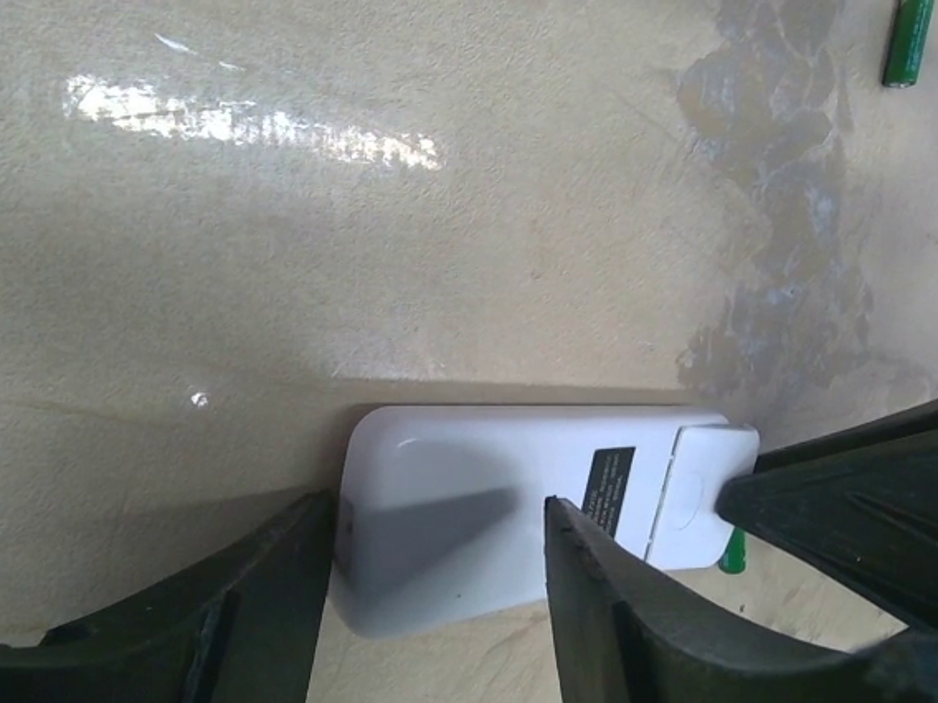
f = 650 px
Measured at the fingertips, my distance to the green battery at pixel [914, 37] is 242 mm.
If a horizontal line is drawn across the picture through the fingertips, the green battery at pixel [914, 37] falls above it.
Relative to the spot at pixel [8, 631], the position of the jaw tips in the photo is higher.
